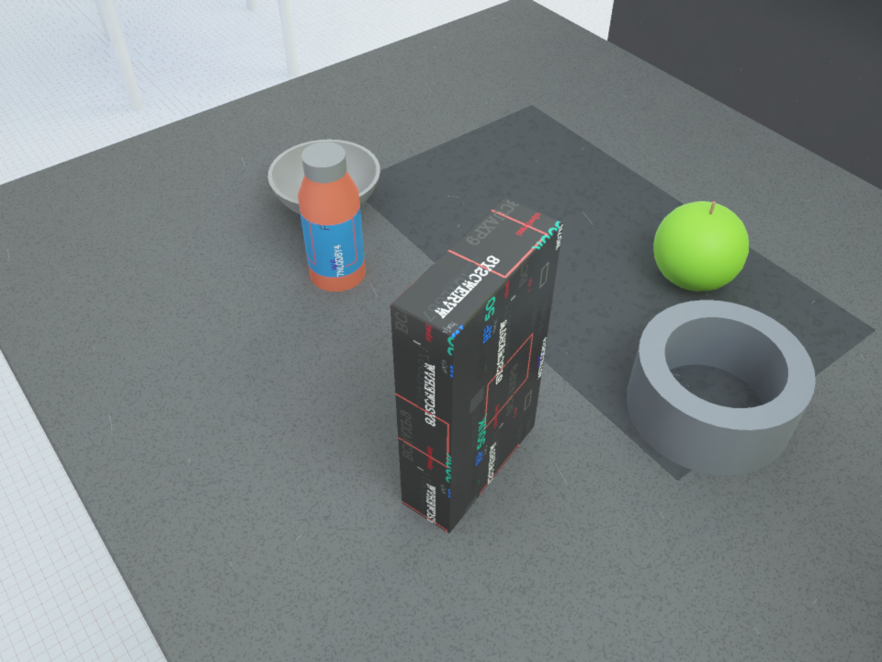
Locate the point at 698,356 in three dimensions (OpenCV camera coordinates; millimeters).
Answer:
(179, 18, 572)

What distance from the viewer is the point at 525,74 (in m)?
0.847

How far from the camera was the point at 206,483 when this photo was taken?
51.1cm

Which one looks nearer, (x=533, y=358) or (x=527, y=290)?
(x=527, y=290)

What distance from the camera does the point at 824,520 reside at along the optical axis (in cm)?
49.4

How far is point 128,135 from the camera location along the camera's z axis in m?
1.842

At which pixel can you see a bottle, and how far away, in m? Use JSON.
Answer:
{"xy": [331, 219], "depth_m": 0.576}

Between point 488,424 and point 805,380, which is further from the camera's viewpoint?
point 805,380

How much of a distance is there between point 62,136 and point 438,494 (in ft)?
5.577

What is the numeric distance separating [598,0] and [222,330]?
6.664ft

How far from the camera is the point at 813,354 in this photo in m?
0.585

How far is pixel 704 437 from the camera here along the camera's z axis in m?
0.493

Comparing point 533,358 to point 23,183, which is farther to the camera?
point 23,183

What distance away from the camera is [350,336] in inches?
23.45

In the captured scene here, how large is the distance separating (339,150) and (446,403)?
242mm

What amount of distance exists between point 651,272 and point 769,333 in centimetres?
12.9

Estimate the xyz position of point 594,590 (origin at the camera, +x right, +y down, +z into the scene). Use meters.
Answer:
(0.087, 0.147, 0.463)

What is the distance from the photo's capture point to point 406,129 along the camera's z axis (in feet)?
2.554
